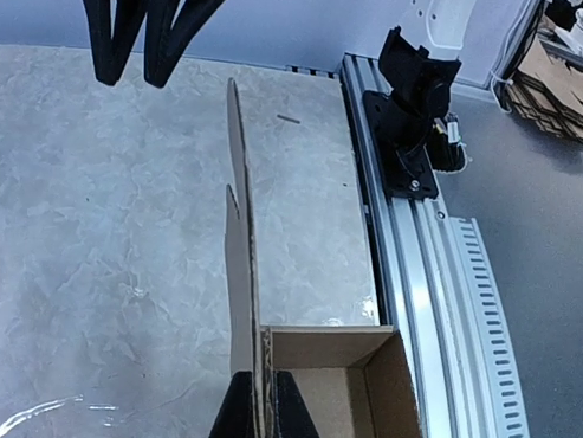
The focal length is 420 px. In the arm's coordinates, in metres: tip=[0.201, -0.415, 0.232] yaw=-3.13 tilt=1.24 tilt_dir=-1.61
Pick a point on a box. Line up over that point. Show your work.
Box: pixel (350, 371)
Spot straight below the gripper: below the image
Gap right in the image ≈ 0.094 m
Gap up in the image ≈ 0.068 m
Image right, in the arm's axes = (cos(yaw), sin(yaw)) = (cos(-3.13), sin(-3.13)) = (-1.000, -0.012)
Image up, in the arm's axes = (-sin(yaw), cos(yaw)) = (0.012, -1.000)
Move = gap right * image right + gap up * image up = 0.094 * (-1.000, -0.012) + 0.068 * (0.012, -1.000) = (-0.093, -0.069) m
New position = tip + move = (0.201, -0.415) + (-0.093, -0.069) = (0.108, -0.484) m
Distance to move = sqrt((-0.093)^2 + (-0.069)^2) = 0.116 m
Lined up before the move (within 0.02 m)? 0.116 >= 0.02, so no
